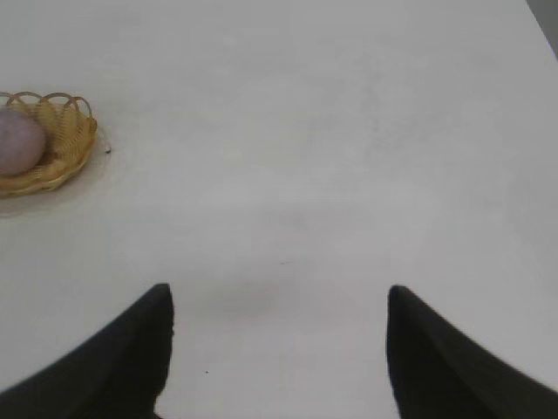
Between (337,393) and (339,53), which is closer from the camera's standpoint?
(337,393)

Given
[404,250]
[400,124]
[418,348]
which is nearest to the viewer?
[418,348]

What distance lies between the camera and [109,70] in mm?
478

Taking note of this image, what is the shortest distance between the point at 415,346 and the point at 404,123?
1.141 feet

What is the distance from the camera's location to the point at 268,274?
343 mm

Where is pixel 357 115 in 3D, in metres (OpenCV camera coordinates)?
(0.072, -0.080, 0.427)

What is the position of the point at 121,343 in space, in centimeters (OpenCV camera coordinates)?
(-3.1, 2.8, 8.8)

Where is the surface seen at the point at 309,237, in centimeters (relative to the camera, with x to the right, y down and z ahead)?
(2.3, 3.0, 35.8)

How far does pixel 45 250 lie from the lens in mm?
366

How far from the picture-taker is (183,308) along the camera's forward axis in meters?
0.333

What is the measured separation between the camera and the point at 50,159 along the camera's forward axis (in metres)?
0.410

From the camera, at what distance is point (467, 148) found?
1.316 ft

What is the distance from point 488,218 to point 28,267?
14.51 inches

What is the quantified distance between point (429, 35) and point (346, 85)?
119mm

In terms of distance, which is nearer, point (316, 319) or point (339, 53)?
point (316, 319)

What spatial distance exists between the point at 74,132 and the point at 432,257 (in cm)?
33.4

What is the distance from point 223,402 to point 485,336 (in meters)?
0.182

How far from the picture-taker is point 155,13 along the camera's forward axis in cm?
52.8

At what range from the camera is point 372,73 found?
456 millimetres

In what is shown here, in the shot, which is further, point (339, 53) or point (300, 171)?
point (339, 53)

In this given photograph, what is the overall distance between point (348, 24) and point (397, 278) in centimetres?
30.2

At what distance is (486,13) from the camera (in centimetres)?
50.3

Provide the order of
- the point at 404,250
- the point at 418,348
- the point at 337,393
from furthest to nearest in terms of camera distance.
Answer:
the point at 404,250 > the point at 337,393 > the point at 418,348
